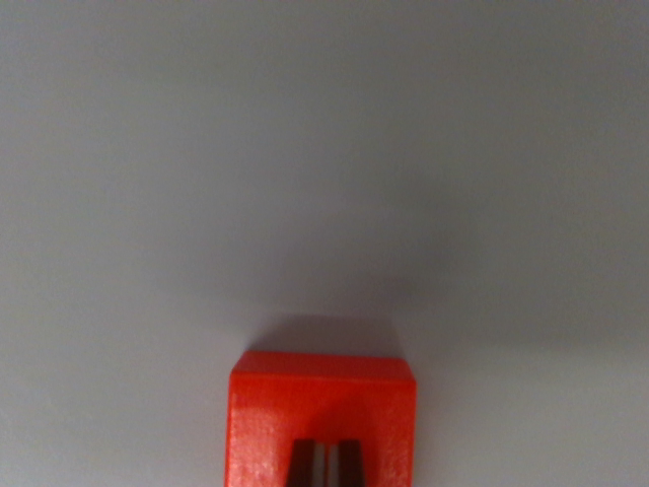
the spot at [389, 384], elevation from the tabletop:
2 cm.
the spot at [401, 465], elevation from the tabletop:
2 cm.
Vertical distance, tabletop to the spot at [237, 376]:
2 cm.
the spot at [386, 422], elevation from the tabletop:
2 cm.
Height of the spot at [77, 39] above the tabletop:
0 cm.
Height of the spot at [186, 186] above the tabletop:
0 cm.
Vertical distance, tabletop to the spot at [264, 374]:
2 cm.
